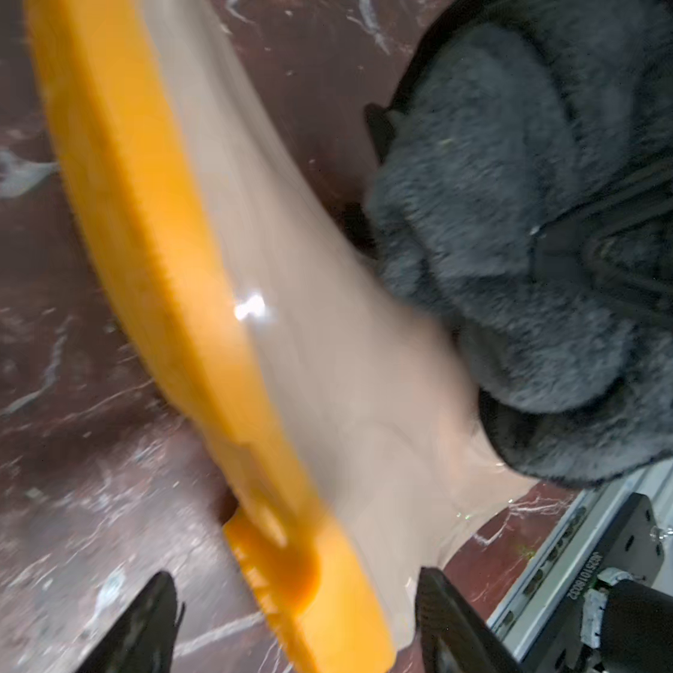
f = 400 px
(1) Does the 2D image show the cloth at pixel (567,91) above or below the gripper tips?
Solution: above
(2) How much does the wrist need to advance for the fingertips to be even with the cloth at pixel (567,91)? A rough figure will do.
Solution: 5 centimetres
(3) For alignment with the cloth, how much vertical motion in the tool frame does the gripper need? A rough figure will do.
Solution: 10 centimetres up
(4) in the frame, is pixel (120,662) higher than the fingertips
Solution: no
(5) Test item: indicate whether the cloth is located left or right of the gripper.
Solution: right
